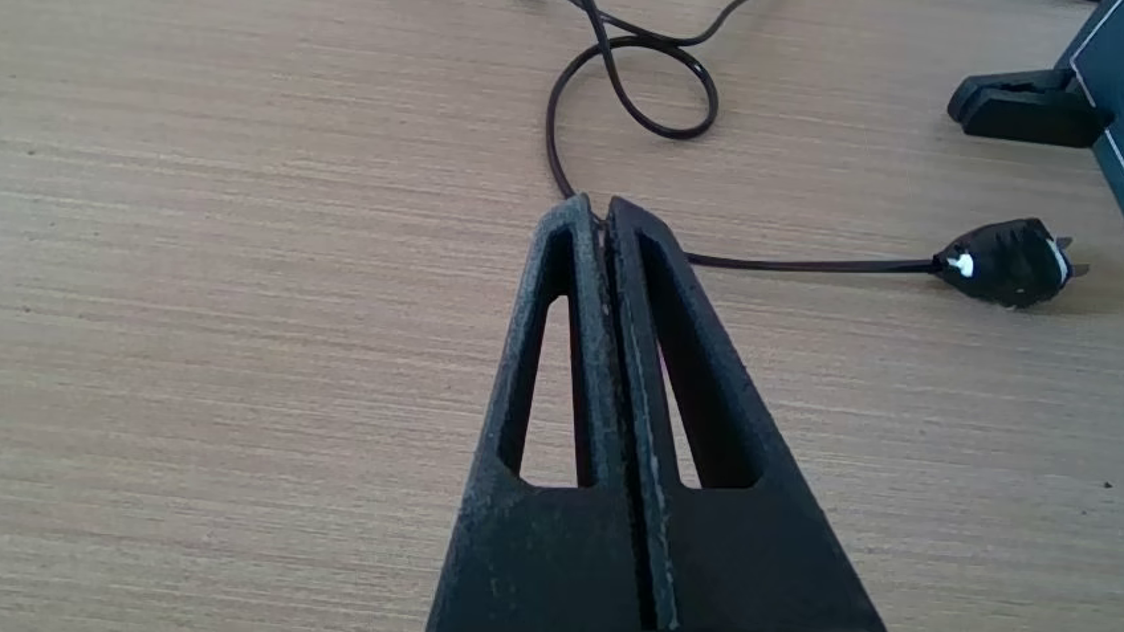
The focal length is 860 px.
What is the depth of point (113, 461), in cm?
24.3
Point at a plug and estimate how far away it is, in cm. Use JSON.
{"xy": [1005, 266], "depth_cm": 29.9}
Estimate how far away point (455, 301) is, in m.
0.289
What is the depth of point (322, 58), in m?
0.364
